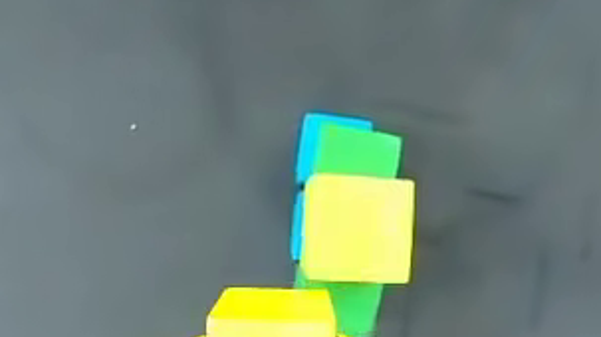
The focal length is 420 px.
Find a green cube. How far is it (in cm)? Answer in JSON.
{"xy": [360, 153], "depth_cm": 15.0}
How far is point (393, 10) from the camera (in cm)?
21.4
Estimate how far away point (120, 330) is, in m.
0.202
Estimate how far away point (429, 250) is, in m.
0.207
